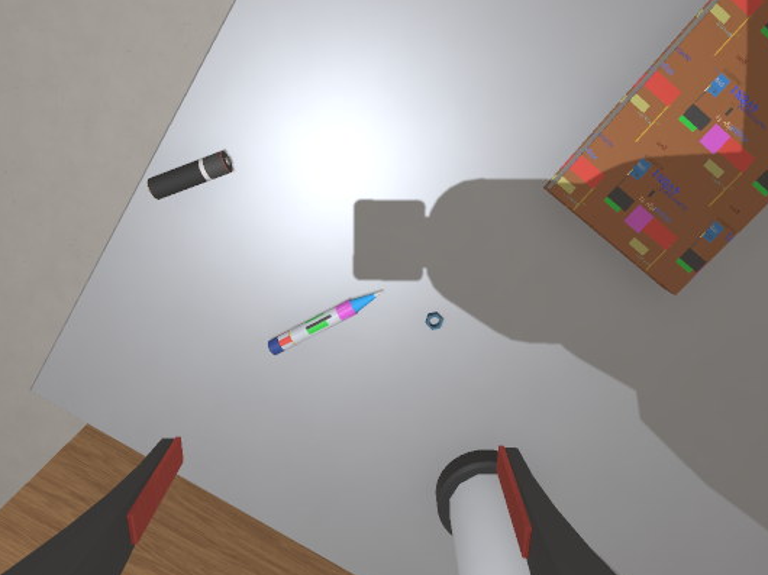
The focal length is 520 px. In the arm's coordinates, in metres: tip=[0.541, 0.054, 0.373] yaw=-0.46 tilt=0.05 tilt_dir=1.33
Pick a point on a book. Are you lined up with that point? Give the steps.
Book: pixel (704, 135)
Going straight down, the gripper lands at: (376, 219)
Gap right in the picture ≈ 0.240 m
Gap up in the picture ≈ 0.069 m
Picture right, in the arm's axes = (cos(yaw), sin(yaw)) = (cos(-0.46), sin(-0.46)) = (0.896, -0.444)
Picture up, in the arm's axes = (-sin(yaw), cos(yaw)) = (0.444, 0.896)
Move = gap right * picture right + gap up * picture up = 0.240 * (0.896, -0.444) + 0.069 * (0.444, 0.896) = (0.246, -0.045) m
Target = tip + move = (0.541, 0.054) + (0.246, -0.045) = (0.787, 0.009) m
Distance to move = sqrt(0.246^2 + (-0.045)^2) = 0.250 m
Lined up (within 0.02 m)? 0.250 >= 0.02, so no
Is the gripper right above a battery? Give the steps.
Battery: pixel (190, 175)
Going straight down, the gripper lands at: (376, 219)
Gap right in the picture ≈ -0.144 m
Gap up in the picture ≈ 0.036 m
Picture right, in the arm's axes = (cos(yaw), sin(yaw)) = (cos(-0.46), sin(-0.46)) = (0.896, -0.444)
Picture up, in the arm's axes = (-sin(yaw), cos(yaw)) = (0.444, 0.896)
Move = gap right * picture right + gap up * picture up = -0.144 * (0.896, -0.444) + 0.036 * (0.444, 0.896) = (-0.113, 0.096) m
Target = tip + move = (0.541, 0.054) + (-0.113, 0.096) = (0.428, 0.150) m
Distance to move = sqrt((-0.113)^2 + 0.096^2) = 0.148 m
Lined up (within 0.02 m)? 0.148 >= 0.02, so no
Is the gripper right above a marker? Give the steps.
Marker: pixel (319, 323)
Going straight down, the gripper lands at: (376, 219)
Gap right in the picture ≈ -0.045 m
Gap up in the picture ≈ -0.086 m
Picture right, in the arm's axes = (cos(yaw), sin(yaw)) = (cos(-0.46), sin(-0.46)) = (0.896, -0.444)
Picture up, in the arm's axes = (-sin(yaw), cos(yaw)) = (0.444, 0.896)
Move = gap right * picture right + gap up * picture up = -0.045 * (0.896, -0.444) + (-0.086) * (0.444, 0.896) = (-0.079, -0.057) m
Target = tip + move = (0.541, 0.054) + (-0.079, -0.057) = (0.462, -0.003) m
Distance to move = sqrt((-0.079)^2 + (-0.057)^2) = 0.097 m
Lined up (within 0.02 m)? 0.097 >= 0.02, so no
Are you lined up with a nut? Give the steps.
Nut: pixel (433, 315)
Going straight down, the gripper lands at: (376, 219)
Gap right in the picture ≈ 0.049 m
Gap up in the picture ≈ -0.079 m
Picture right, in the arm's axes = (cos(yaw), sin(yaw)) = (cos(-0.46), sin(-0.46)) = (0.896, -0.444)
Picture up, in the arm's axes = (-sin(yaw), cos(yaw)) = (0.444, 0.896)
Move = gap right * picture right + gap up * picture up = 0.049 * (0.896, -0.444) + (-0.079) * (0.444, 0.896) = (0.009, -0.093) m
Target = tip + move = (0.541, 0.054) + (0.009, -0.093) = (0.550, -0.039) m
Distance to move = sqrt(0.009^2 + (-0.093)^2) = 0.093 m
Lined up (within 0.02 m)? 0.093 >= 0.02, so no
